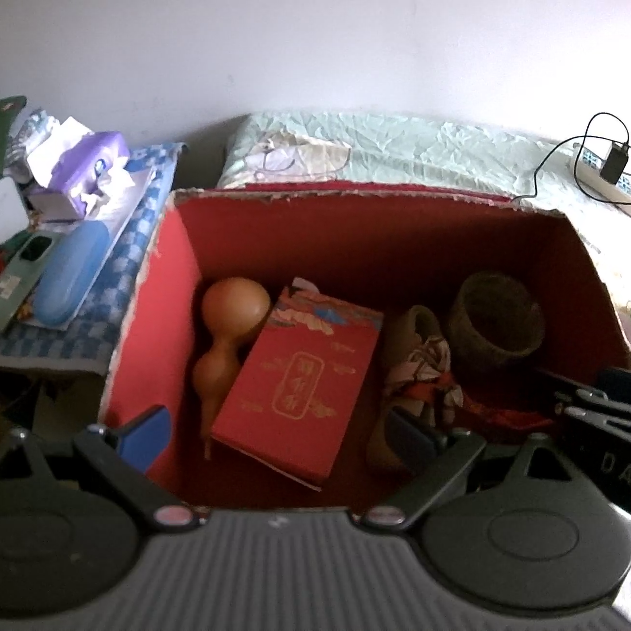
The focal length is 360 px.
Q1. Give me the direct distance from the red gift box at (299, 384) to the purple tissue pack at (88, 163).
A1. approximately 42.6 cm

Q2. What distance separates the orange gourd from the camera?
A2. approximately 26.2 cm

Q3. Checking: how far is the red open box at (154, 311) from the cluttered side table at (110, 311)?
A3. approximately 18.6 cm

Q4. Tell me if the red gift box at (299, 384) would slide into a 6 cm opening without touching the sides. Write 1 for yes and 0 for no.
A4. 0

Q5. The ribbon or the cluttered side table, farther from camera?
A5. the cluttered side table

